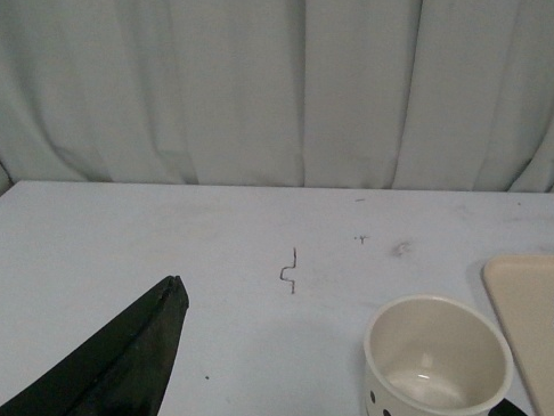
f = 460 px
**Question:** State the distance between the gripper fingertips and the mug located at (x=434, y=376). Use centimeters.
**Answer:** 32.2

